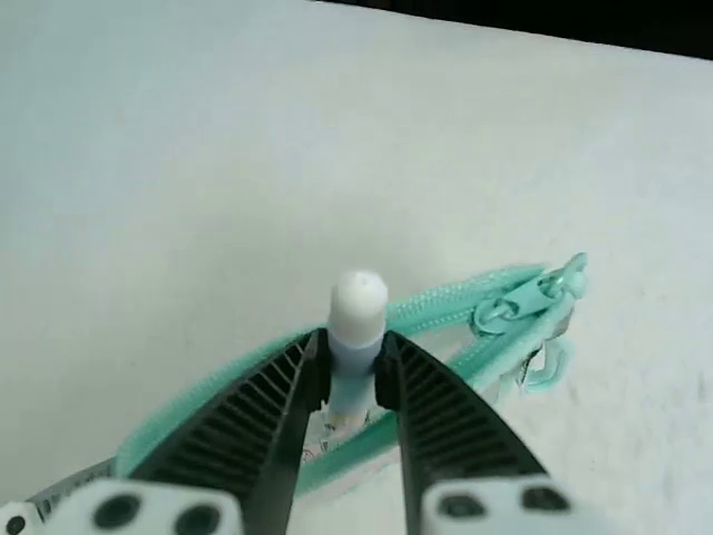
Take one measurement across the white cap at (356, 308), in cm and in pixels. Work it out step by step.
Physical size ≈ 1.5 cm
Endpoints: (330, 305), (386, 312)
Apparent size = sqrt((386 - 330)^2 + (312 - 305)^2) = 56 px
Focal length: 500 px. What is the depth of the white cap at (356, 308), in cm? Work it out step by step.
Depth = focal length * physical size / apparent size = 500 * 1.5 / 56 = 13.4 cm
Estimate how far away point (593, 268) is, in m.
0.318
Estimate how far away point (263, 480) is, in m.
0.086
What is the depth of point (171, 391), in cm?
33.0
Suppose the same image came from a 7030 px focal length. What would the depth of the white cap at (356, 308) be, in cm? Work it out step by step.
Depth = focal length * physical size / apparent size = 7030 * 1.5 / 56 = 188.3 cm
